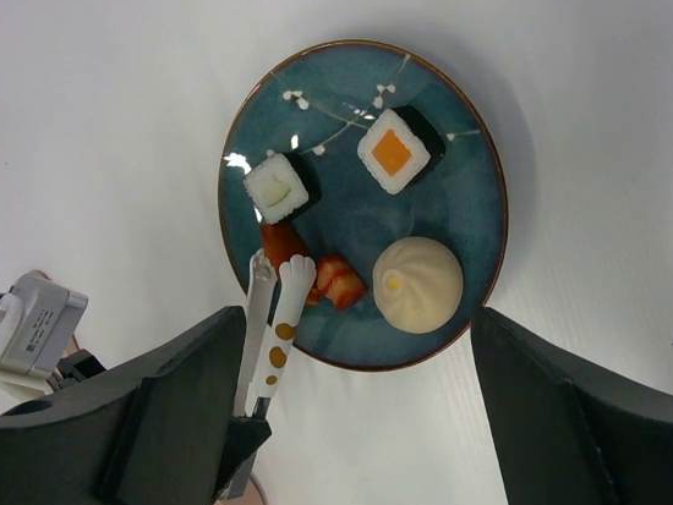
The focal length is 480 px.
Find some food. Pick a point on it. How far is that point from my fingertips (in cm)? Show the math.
Where the fingertips would meet: at (356, 317), depth ~ 14.9 cm
Food: at (419, 276), depth ~ 27.4 cm
Forward = object depth - fingertip depth = 27.4 - 14.9 = 12.5 cm
Right of the fingertips ~ 3.4 cm
Down from the fingertips ~ -0.7 cm
Distance = sqrt(forward**2 + right**2 + down**2) = sqrt(12.5**2 + 3.4**2 + (-0.7)**2) = 13.0 cm
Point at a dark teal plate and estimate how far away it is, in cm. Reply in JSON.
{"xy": [315, 103], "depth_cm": 32.0}
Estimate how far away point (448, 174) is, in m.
0.29
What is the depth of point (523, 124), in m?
0.28
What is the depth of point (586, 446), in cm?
7.5
